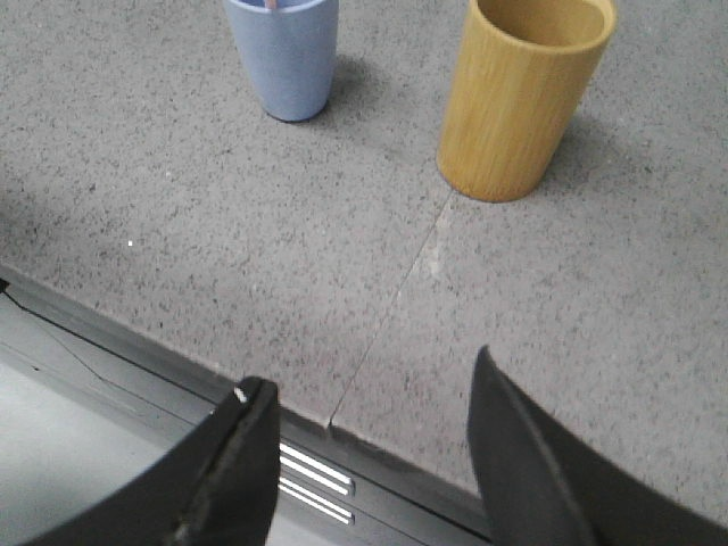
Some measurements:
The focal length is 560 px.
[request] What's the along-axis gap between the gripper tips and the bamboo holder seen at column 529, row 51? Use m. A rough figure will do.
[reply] About 0.21 metres, forward only.
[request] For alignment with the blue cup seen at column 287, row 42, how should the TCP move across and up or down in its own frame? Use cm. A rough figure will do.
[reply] The alignment correction needed for the blue cup seen at column 287, row 42 in gripper coordinates is 5 centimetres to the left and 7 centimetres up.
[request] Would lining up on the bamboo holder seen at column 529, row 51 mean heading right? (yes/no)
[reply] Yes
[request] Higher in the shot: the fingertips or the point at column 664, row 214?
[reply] The point at column 664, row 214 is higher in the shot.
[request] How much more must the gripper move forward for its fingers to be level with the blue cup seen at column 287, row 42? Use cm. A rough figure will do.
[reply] About 29 centimetres.
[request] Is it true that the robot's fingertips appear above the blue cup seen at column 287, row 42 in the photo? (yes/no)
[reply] No.
